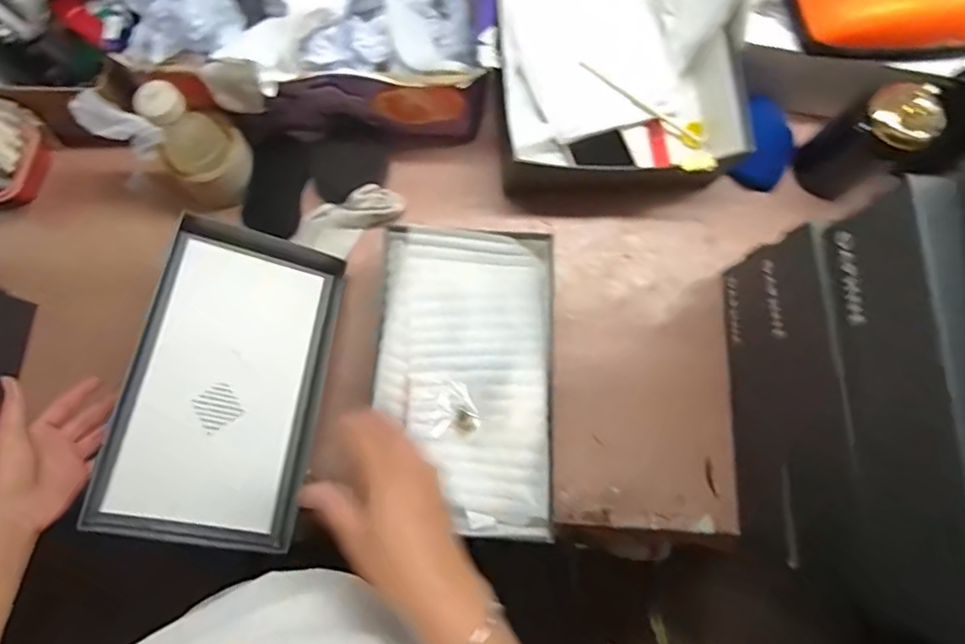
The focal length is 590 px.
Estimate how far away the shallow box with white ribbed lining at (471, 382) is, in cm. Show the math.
Opposite edges: (463, 229), (463, 536)
Actual size ~ 30.0 cm
Size in the image = 536 - 229 = 307 px
Depth = focal length * actual size / size in the image = 590 * 30.0 / 307 = 57.7 cm
